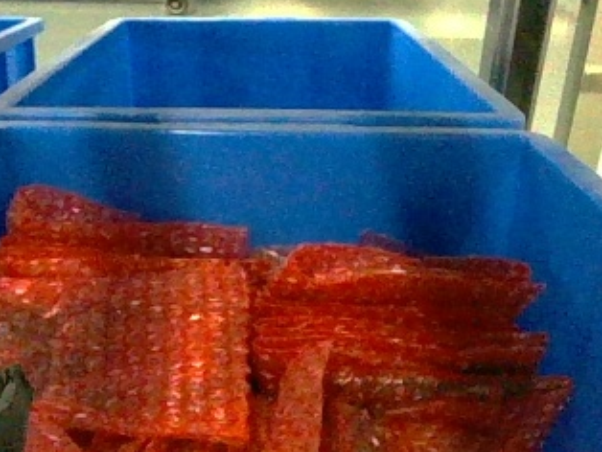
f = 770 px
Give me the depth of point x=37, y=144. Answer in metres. 0.462 m from the camera.
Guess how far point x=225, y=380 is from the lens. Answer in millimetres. Roughly 334 mm.
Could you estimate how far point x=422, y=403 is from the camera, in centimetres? Roughly 36.7 cm.
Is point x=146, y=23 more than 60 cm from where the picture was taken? Yes
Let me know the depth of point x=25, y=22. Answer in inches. The camera is 33.9 in from point x=25, y=22.
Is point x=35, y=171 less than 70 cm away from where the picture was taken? Yes
